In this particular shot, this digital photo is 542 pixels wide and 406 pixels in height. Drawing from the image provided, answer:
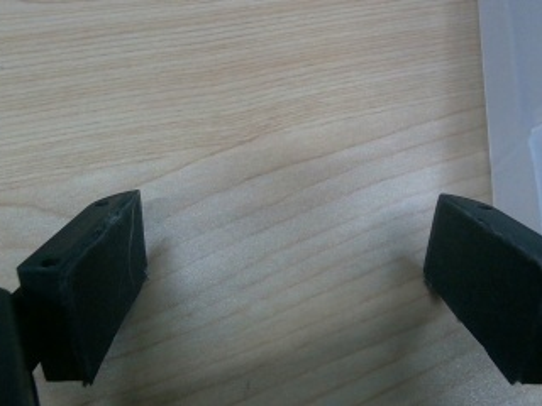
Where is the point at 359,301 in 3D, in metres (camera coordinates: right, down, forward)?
(0.025, 0.028, 0.105)

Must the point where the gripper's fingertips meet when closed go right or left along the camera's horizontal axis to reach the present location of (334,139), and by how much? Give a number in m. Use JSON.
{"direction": "right", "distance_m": 0.018}

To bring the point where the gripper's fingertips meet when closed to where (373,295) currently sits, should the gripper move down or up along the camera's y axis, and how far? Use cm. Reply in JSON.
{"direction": "down", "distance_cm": 1.9}

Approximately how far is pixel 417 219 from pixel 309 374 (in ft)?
0.188

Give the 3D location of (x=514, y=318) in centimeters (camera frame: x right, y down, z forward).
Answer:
(4.6, 2.2, 7.1)

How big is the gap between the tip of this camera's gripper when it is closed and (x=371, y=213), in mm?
28

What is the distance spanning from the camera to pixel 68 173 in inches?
4.67

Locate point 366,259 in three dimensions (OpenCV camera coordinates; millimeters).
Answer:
(28, 17, 111)

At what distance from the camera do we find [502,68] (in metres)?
0.142

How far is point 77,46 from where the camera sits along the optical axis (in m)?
0.140

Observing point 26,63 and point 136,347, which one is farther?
point 26,63

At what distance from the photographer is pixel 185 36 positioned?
5.71 inches

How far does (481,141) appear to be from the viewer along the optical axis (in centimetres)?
13.0

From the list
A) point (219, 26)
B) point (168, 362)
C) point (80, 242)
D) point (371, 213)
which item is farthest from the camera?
point (219, 26)

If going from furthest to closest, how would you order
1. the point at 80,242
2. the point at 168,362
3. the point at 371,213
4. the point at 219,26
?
1. the point at 219,26
2. the point at 371,213
3. the point at 168,362
4. the point at 80,242

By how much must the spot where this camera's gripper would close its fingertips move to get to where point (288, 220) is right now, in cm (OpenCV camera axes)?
(0.2, -0.2, 0.1)

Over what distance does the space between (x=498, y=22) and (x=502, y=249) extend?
125 millimetres

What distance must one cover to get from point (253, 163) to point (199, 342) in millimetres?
58

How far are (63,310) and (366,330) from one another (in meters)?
0.076

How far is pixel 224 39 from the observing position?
0.145 meters

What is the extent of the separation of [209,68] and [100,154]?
2.02 inches

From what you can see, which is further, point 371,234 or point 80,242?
point 371,234

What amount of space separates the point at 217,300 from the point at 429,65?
11.7 cm

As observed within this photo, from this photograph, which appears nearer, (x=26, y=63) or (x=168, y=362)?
(x=168, y=362)

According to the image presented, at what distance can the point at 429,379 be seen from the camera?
97 mm

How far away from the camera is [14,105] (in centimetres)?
12.7

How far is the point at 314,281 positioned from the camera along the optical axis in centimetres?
10.7
